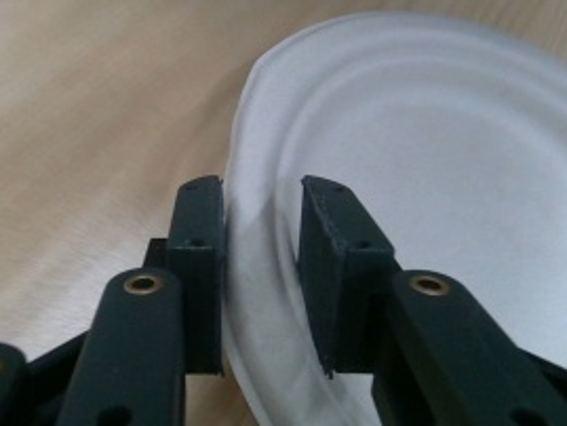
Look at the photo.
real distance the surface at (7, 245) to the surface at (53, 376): 8.0 cm.
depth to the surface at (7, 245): 12.6 cm.
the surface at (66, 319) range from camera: 12.2 cm.
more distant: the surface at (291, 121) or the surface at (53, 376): The surface at (291, 121).
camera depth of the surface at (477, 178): 16.9 cm.
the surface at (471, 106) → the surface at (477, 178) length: 3.0 cm.
